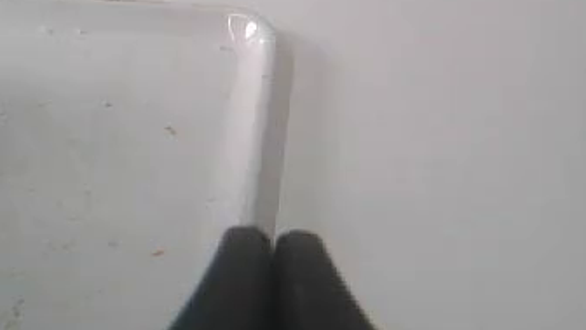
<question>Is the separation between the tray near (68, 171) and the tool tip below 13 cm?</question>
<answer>No.</answer>
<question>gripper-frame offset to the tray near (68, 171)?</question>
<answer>Left: 8.5 cm, down: 10.2 cm, forward: 22.8 cm.</answer>
